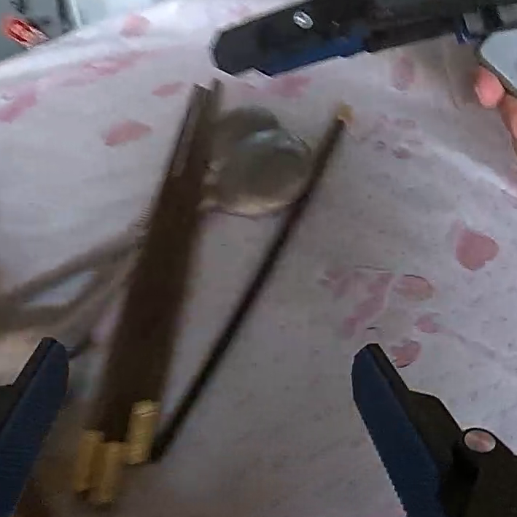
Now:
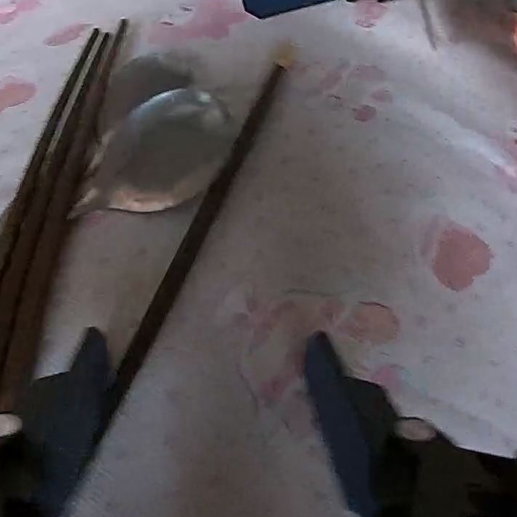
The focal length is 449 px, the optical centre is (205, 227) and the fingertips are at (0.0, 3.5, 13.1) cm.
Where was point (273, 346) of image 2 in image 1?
[346, 299]
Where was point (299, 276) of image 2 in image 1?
[361, 257]
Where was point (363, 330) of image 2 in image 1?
[408, 291]
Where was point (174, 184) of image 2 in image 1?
[271, 196]
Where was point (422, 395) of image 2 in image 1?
[452, 333]
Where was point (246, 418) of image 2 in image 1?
[329, 341]
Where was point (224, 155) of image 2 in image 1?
[304, 178]
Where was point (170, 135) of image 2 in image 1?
[278, 160]
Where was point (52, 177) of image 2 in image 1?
[180, 189]
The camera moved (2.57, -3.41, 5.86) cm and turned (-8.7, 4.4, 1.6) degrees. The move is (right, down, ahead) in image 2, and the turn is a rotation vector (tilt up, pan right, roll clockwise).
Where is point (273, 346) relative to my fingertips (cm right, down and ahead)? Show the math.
In image 1: (346, 299)
Lens distortion: small
Without the rotation = (346, 299) rotated by (8.7, -4.4, -1.6) degrees = (308, 226)
Parallax in y = 226 - 346 = -120 px
Pixels from centre = 226 - 227 = -1 px
Depth = (focal length · move down - pixels from centre · move ahead) / parallax = (449 · (-3.41) - (-1) · 5.86) / (-120) = (-1531.09 - (-5.86)) / (-120) = -1525.23 / (-120) = 12.7 cm
Right of the camera ≈ 2.0 cm
Down from the camera ≈ 3.5 cm
Offset = (right, down, depth) - fingertips = (2.0, 3.5, 12.7) - (0.0, 3.5, 13.1) = (2.0, 0.0, -0.4) cm
Would closing now pinch that exact spot? maybe
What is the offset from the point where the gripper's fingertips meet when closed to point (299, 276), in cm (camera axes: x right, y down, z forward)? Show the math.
In image 1: (361, 257)
Lens distortion: small
Without the rotation = (361, 257) rotated by (8.7, -4.4, -1.6) degrees = (323, 185)
Parallax in y = 185 - 276 = -91 px
Pixels from centre = 185 - 227 = -42 px
Depth = (focal length · move down - pixels from centre · move ahead) / parallax = (449 · (-3.41) - (-42) · 5.86) / (-91) = (-1531.09 - (-246.12)) / (-91) = -1284.97 / (-91) = 14.1 cm
Right of the camera = (x - centre x) · depth / focal length = (299 - 205) · 14.1 / 449 = 3.0 cm
Down from the camera = (y - centre y) · depth / focal length = (276 - 227) · 14.1 / 449 = 1.5 cm
Offset = (right, down, depth) - fingertips = (3.0, 1.5, 14.1) - (0.0, 3.5, 13.1) = (3.0, -2.0, 1.0) cm
Would closing now pinch that exact spot? maybe
